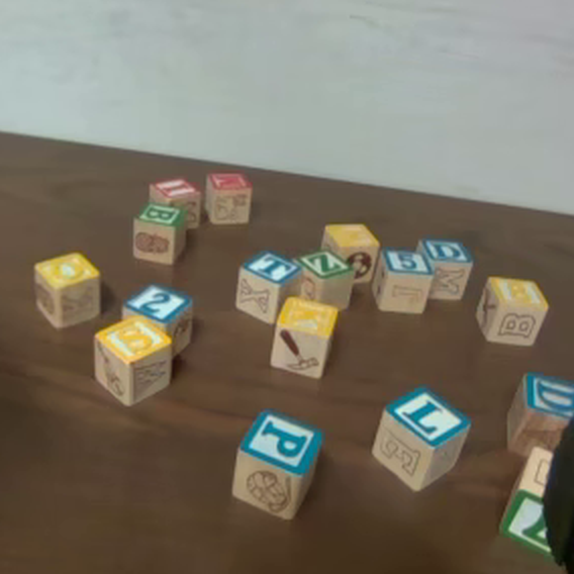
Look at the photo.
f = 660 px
Question: Am I right that the cube at pixel 275,461 is wider than 17 mm?
Answer: yes

